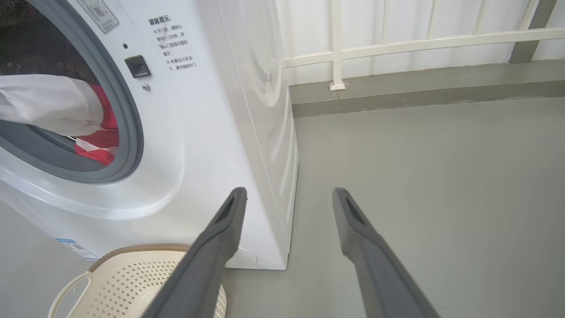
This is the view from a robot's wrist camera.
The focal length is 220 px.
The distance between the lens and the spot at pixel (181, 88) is 22 cm.
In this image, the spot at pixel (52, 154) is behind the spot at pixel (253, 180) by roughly 7 cm.
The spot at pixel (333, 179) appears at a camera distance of 70 cm.
